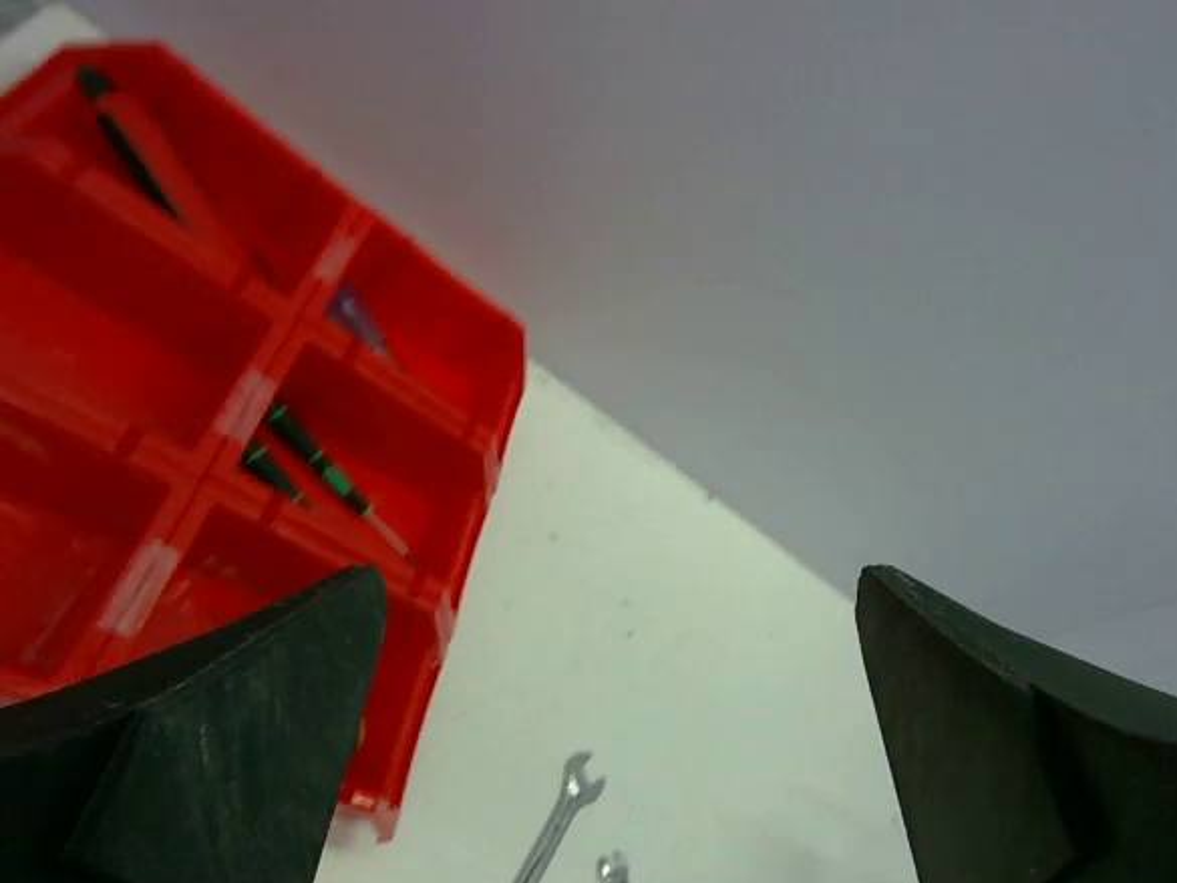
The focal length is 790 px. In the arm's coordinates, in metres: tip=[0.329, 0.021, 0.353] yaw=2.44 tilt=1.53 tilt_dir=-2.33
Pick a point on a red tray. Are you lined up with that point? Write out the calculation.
Red tray: pixel (149, 340)
Spot straight below the gripper: (65, 845)
Gap right in the picture: about -0.060 m, ignoring height (the point only appears right of the landing spot because of the viewpoint)
Gap up in the picture: about 0.265 m
Picture right, in the arm's axes = (cos(yaw), sin(yaw)) = (cos(2.44), sin(2.44)) = (-0.764, 0.645)
Picture up, in the arm's axes = (-sin(yaw), cos(yaw)) = (-0.645, -0.764)
Move = gap right * picture right + gap up * picture up = -0.060 * (-0.764, 0.645) + 0.265 * (-0.645, -0.764) = (-0.125, -0.241) m
Target = tip + move = (0.329, 0.021) + (-0.125, -0.241) = (0.204, -0.220) m
Length of the move = sqrt((-0.125)^2 + (-0.241)^2) = 0.271 m
Lined up (within 0.02 m)? 0.271 >= 0.02, so no
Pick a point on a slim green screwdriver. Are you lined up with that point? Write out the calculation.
Slim green screwdriver: pixel (284, 423)
Spot straight below the gripper: (65, 845)
Gap right in the picture: about 0.023 m
Gap up in the picture: about 0.246 m
Picture right, in the arm's axes = (cos(yaw), sin(yaw)) = (cos(2.44), sin(2.44)) = (-0.764, 0.645)
Picture up, in the arm's axes = (-sin(yaw), cos(yaw)) = (-0.645, -0.764)
Move = gap right * picture right + gap up * picture up = 0.023 * (-0.764, 0.645) + 0.246 * (-0.645, -0.764) = (-0.176, -0.173) m
Target = tip + move = (0.329, 0.021) + (-0.176, -0.173) = (0.153, -0.152) m
Length of the move = sqrt((-0.176)^2 + (-0.173)^2) = 0.247 m
Lined up (within 0.02 m)? 0.247 >= 0.02, so no
